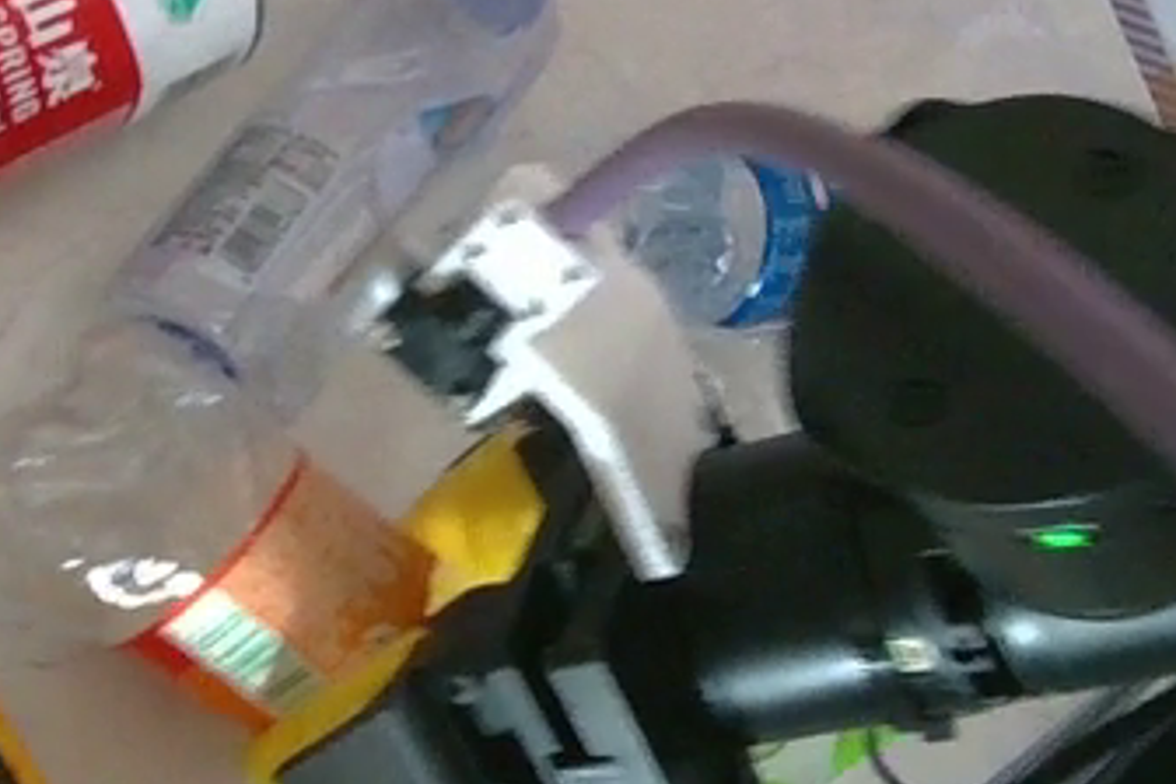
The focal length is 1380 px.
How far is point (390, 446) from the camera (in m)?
0.37
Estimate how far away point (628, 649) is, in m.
0.23
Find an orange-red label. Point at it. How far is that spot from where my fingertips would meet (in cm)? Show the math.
Where the fingertips would meet: pixel (639, 734), depth ≈ 9.3 cm
Orange-red label: pixel (323, 579), depth ≈ 28.1 cm
Forward = object depth - fingertip depth = 28.1 - 9.3 = 18.8 cm
Right of the fingertips ≈ -6.3 cm
Down from the fingertips ≈ 3.9 cm
Straight-line distance = √(forward² + right² + down²) = √(18.8² + (-6.3)² + 3.9²) = 20.2 cm
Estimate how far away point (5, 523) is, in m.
0.30
